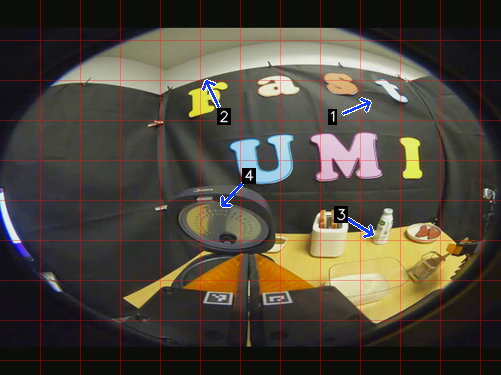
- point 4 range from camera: 0.334 metres
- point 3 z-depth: 0.618 metres
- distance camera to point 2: 0.838 metres
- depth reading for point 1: 0.587 metres
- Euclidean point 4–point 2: 0.993 metres
